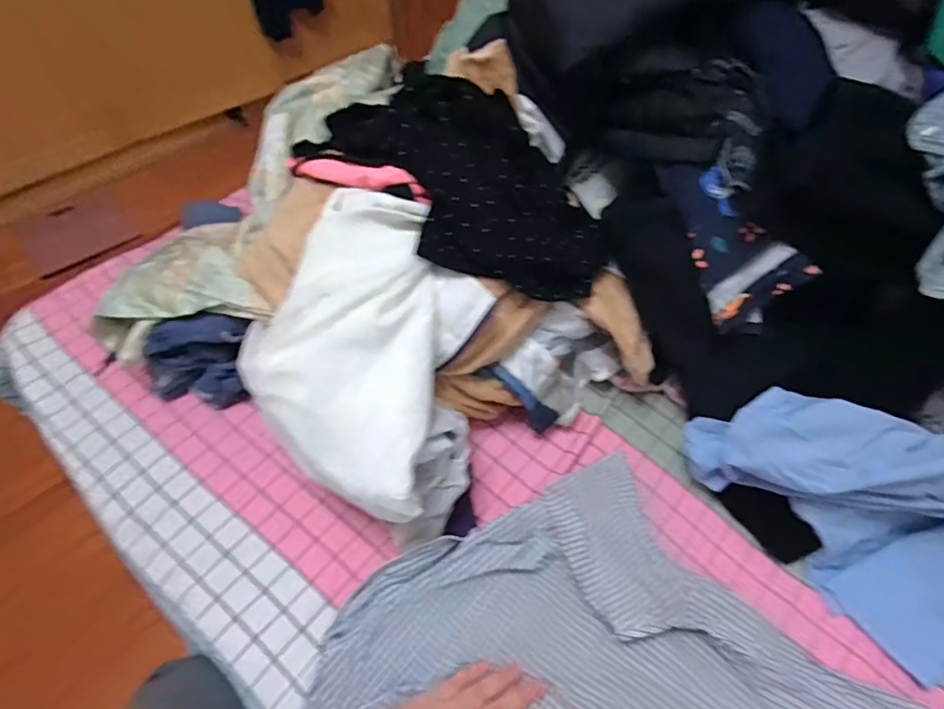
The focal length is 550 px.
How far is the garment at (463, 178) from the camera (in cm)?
58.2
